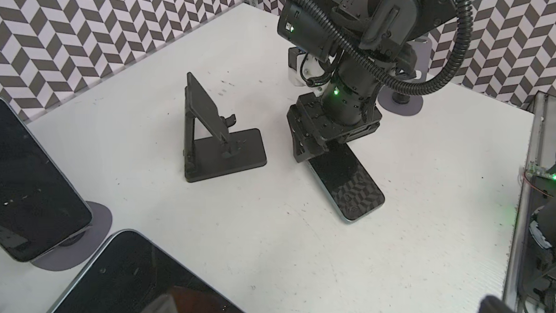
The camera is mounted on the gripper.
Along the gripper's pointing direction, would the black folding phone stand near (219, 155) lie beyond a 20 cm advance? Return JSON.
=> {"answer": true}
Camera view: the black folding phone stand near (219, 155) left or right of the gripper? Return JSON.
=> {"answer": "left"}
